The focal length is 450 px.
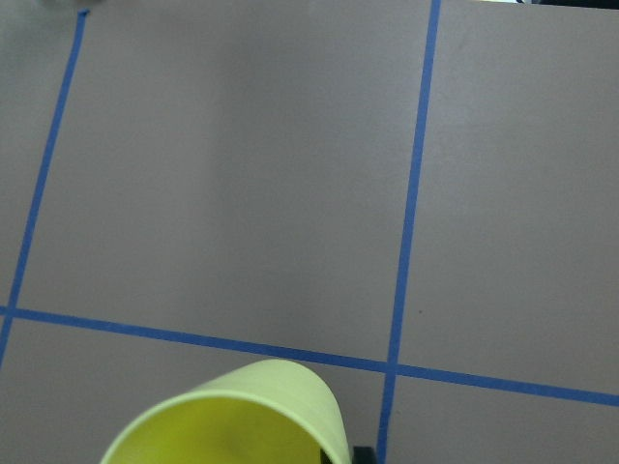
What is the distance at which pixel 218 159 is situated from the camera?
477 millimetres

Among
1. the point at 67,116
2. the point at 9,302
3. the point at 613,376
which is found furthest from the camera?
the point at 67,116

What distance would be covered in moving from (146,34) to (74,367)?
37.2 cm

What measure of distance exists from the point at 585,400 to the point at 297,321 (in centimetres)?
27.6

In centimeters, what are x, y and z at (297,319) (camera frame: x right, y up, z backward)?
(-1.2, -8.8, -44.0)

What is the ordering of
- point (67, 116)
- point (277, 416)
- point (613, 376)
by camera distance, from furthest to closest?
point (67, 116)
point (613, 376)
point (277, 416)

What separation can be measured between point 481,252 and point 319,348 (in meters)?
0.184

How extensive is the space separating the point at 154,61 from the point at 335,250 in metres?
0.297

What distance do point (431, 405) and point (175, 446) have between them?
1.072 ft

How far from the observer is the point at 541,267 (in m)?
0.433

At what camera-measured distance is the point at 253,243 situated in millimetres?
457

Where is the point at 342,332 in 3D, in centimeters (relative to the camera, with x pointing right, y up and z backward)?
(3.2, -9.9, -43.5)

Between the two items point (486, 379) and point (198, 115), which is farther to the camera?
point (198, 115)

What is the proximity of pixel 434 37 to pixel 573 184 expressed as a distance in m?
0.212

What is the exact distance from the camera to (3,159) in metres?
0.493

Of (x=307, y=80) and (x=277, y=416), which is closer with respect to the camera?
(x=277, y=416)

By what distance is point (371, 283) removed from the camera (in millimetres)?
441

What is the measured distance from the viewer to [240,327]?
442 millimetres

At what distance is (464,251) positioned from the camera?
17.36 inches

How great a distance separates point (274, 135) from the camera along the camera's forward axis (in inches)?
18.81

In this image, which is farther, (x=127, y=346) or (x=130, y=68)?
(x=130, y=68)

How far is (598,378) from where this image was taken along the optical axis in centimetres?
41.1

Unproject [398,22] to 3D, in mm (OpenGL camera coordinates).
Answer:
(99, 230, -493)
